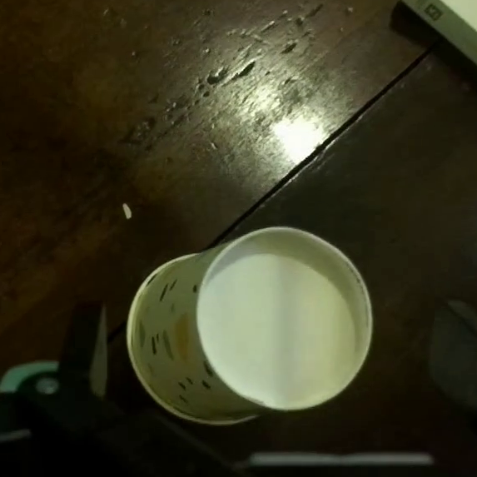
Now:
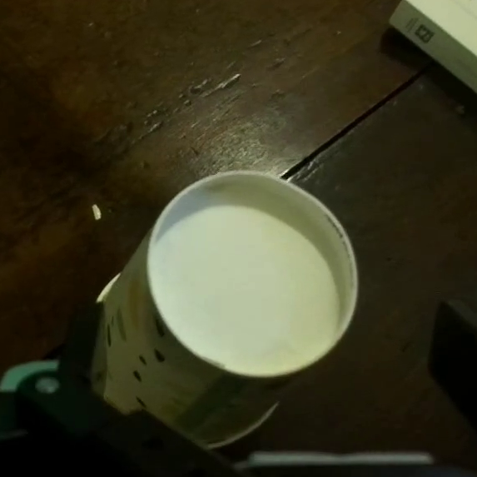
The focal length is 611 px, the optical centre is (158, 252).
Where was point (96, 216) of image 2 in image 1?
[127, 215]
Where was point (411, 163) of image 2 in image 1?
[417, 145]
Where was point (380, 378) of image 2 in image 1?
[385, 351]
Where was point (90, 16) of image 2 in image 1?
[105, 2]
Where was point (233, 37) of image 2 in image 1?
[247, 18]
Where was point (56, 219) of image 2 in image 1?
[90, 219]
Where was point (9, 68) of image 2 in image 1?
[32, 64]
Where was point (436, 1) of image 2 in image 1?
out of view
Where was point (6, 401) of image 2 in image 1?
on the gripper
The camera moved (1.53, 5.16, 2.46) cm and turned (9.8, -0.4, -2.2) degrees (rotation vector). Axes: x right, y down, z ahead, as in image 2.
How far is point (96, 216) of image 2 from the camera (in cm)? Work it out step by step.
Same point in image 1: (127, 215)
Lens distortion: small
Corrected for the turn = (127, 215) rotated by (-9.8, 0.4, 2.2) degrees = (131, 319)
Disparity in y = 319 - 216 = 103 px
Pixels from centre = 319 - 252 = 67 px
Depth = (focal length * move down - pixels from centre * move ahead) / disparity = (611 * 5.16 - 67 * 2.46) / 103 = (3152.76 - 164.82) / 103 = 2987.94 / 103 = 29.0 cm
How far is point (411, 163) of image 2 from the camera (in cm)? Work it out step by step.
Same point in image 1: (417, 145)
Lens distortion: small
Corrected for the turn = (417, 145) rotated by (-9.8, 0.4, 2.2) degrees = (420, 260)
Disparity in y = 260 - 163 = 97 px
Pixels from centre = 260 - 252 = 8 px
Depth = (focal length * move down - pixels from centre * move ahead) / disparity = (611 * 5.16 - 8 * 2.46) / 97 = (3152.76 - 19.68) / 97 = 3133.08 / 97 = 32.3 cm
